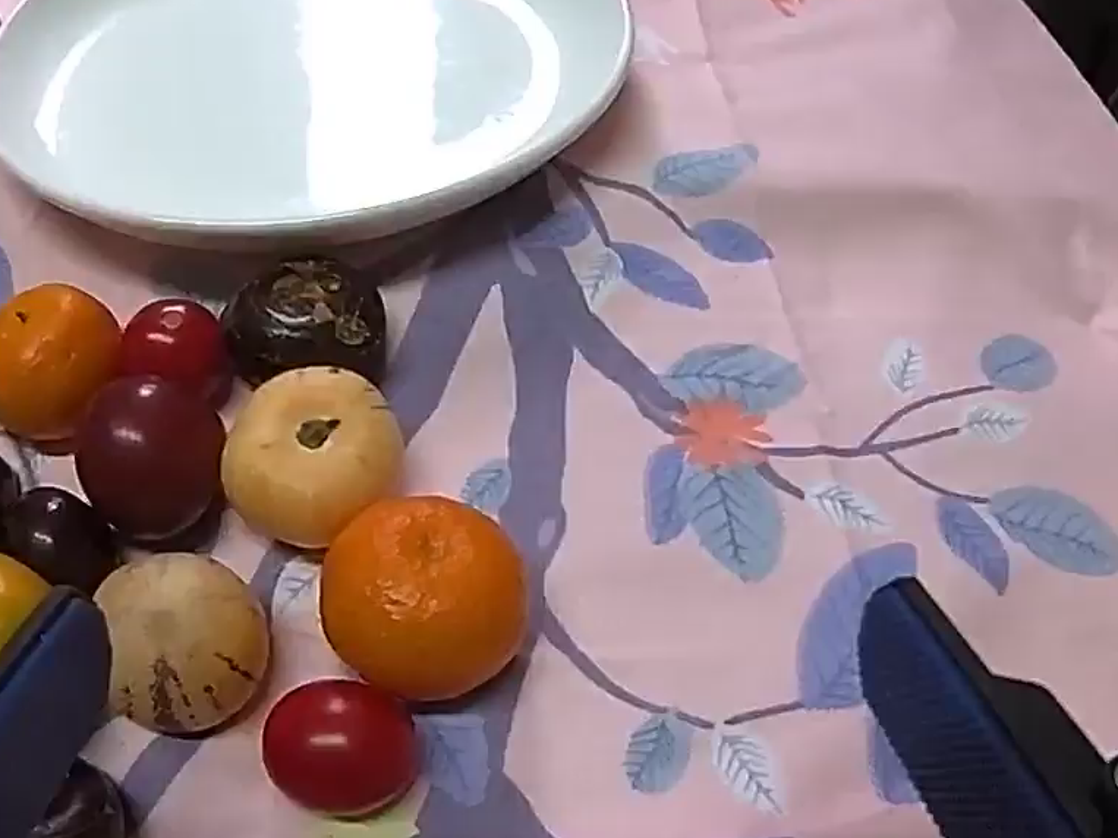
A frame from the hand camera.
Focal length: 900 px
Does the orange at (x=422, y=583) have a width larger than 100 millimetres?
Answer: Nope
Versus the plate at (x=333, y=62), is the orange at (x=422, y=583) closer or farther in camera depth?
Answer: Closer
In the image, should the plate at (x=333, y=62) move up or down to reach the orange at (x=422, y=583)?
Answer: Down
